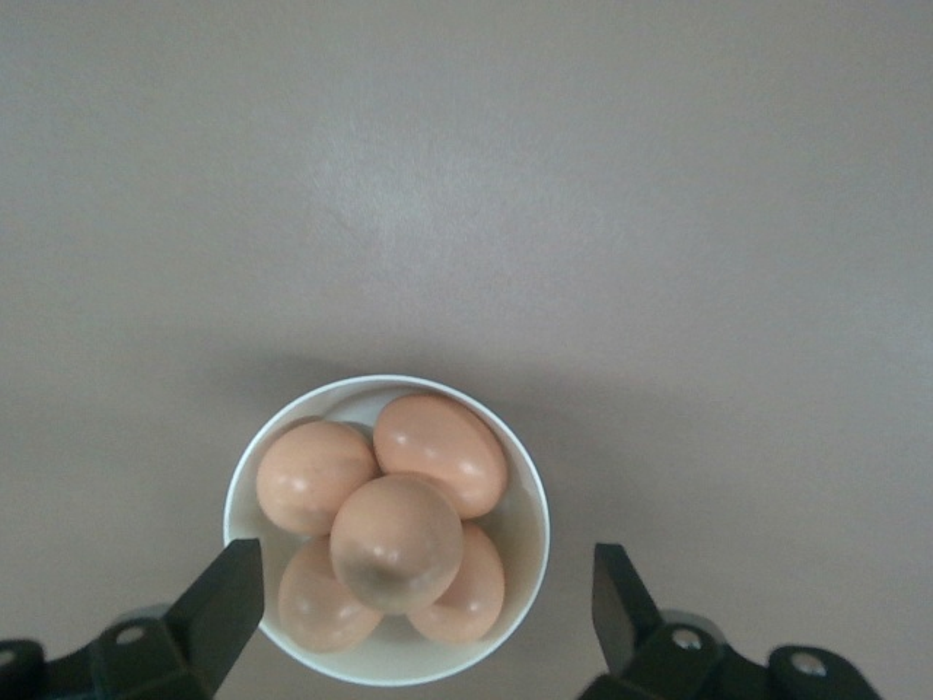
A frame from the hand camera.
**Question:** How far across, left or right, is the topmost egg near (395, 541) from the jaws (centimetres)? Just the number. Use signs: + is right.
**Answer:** -1.2

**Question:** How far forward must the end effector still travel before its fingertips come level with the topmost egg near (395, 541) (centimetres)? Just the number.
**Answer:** 1.0

